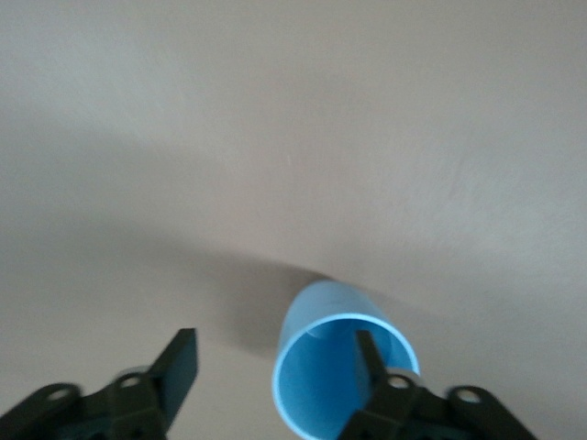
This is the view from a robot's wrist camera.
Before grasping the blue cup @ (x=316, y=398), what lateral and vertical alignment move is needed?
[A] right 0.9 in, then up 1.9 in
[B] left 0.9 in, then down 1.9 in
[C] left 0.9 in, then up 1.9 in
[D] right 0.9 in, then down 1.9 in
[D] right 0.9 in, then down 1.9 in

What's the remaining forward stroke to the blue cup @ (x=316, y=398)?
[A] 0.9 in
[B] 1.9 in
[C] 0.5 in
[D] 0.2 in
[B] 1.9 in

